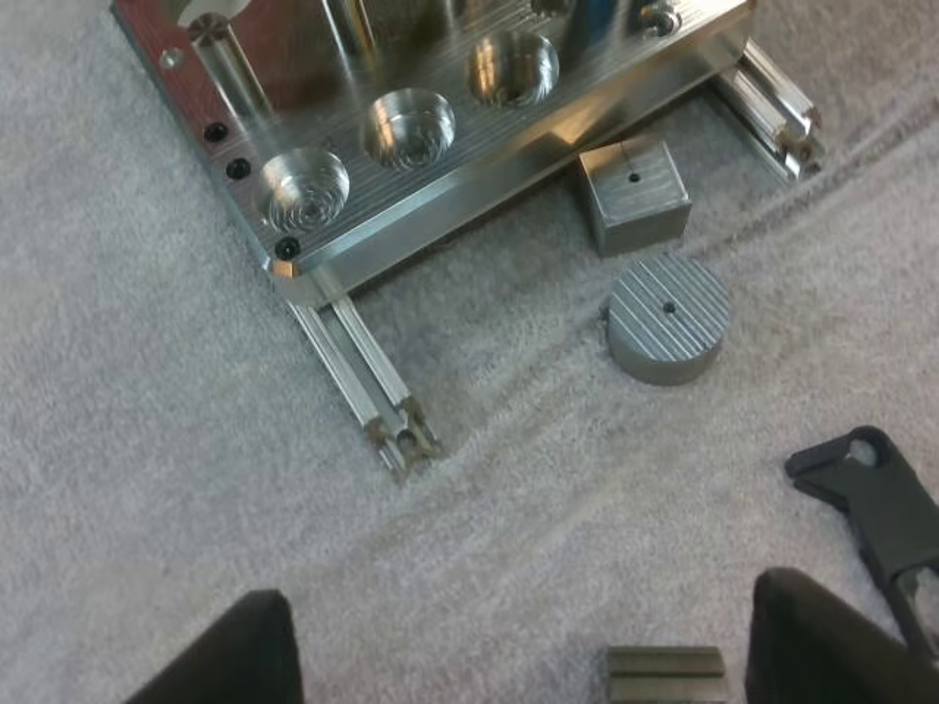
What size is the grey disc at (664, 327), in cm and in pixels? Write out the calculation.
Physical span: about 5.5 cm
Endpoints: (646, 382), (687, 258)
Apparent span = sqrt((687 - 646)^2 + (382 - 258)^2) = 131 px
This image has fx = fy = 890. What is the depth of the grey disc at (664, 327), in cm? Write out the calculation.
Distance = focal length * physical span / apparent span = 890 * 5.5 / 131 = 37.4 cm
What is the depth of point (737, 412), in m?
0.382
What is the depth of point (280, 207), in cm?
37.4
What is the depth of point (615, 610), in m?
0.357
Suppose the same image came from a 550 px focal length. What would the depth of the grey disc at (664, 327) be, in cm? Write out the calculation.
Distance = focal length * physical span / apparent span = 550 * 5.5 / 131 = 23.1 cm
